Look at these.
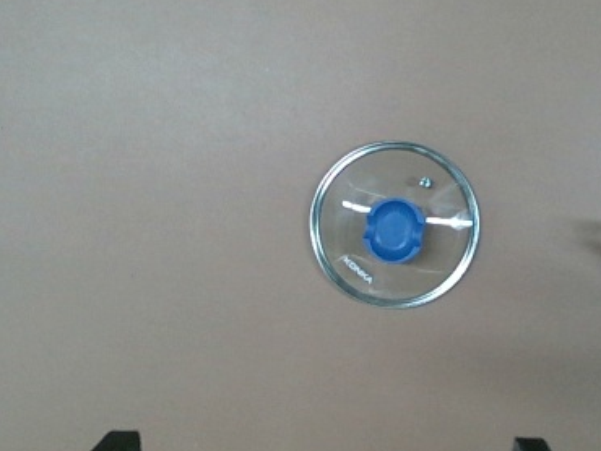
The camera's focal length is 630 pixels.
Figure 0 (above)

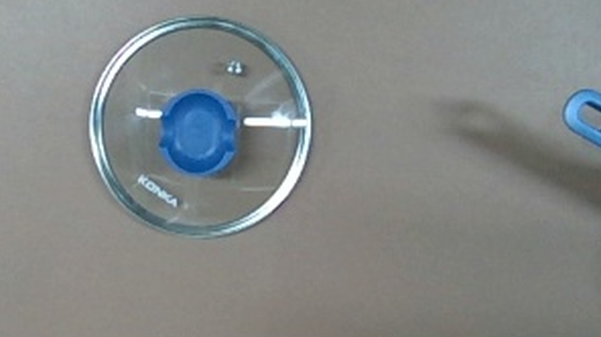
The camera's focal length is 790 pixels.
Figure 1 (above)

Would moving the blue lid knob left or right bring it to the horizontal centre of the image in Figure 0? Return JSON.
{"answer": "left"}
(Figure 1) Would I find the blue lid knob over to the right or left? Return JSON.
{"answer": "left"}
